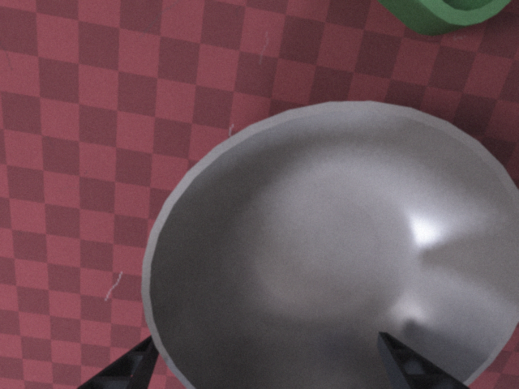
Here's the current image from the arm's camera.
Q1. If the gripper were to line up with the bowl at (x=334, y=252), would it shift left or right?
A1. Right.

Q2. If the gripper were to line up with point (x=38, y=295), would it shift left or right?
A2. Left.

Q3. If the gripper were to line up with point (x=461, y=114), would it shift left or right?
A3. Right.

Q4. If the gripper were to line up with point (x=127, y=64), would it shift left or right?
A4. Left.

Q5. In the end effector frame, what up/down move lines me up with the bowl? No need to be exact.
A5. 0.03 meters up.

